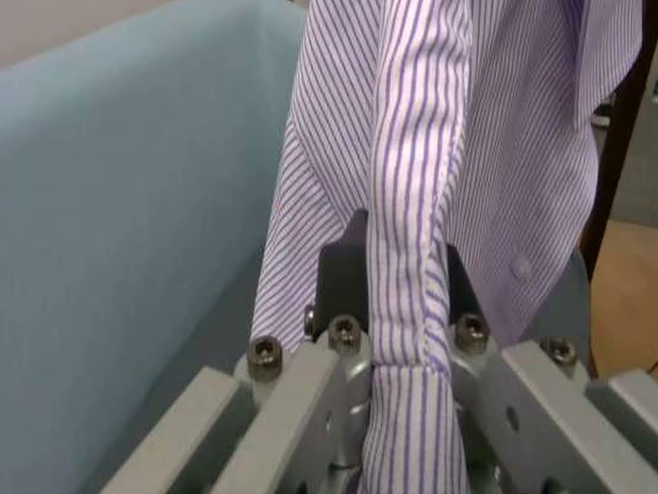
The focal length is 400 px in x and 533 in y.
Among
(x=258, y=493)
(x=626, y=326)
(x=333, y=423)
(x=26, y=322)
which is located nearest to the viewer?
(x=258, y=493)

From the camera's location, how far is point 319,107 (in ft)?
0.51

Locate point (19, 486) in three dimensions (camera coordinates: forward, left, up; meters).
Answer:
(0.481, 0.363, -0.210)

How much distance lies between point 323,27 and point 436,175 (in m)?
0.07

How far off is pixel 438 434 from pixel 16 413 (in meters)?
0.55

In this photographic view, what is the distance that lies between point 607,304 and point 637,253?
0.820 ft

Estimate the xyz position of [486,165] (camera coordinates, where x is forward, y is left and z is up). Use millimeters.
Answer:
(173, -69, 27)

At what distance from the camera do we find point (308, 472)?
0.07 meters

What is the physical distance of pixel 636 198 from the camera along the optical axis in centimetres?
152.1

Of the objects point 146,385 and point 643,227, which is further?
point 643,227

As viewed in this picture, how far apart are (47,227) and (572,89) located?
0.53 m

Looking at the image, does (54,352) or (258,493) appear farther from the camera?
(54,352)

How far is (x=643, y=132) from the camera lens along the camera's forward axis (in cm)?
182.3

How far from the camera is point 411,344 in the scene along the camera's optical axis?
0.328 feet

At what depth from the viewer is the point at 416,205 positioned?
0.10m

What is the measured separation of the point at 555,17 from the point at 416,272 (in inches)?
4.98

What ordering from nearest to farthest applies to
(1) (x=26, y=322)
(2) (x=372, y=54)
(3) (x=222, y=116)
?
1. (2) (x=372, y=54)
2. (1) (x=26, y=322)
3. (3) (x=222, y=116)

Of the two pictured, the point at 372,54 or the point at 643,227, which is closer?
the point at 372,54

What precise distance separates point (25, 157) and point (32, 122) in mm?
32

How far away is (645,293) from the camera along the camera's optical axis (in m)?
1.21

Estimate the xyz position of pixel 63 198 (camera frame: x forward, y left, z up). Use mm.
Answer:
(485, 318, 44)

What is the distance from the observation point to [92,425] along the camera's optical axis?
55.4 centimetres

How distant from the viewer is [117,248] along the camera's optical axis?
0.55 m
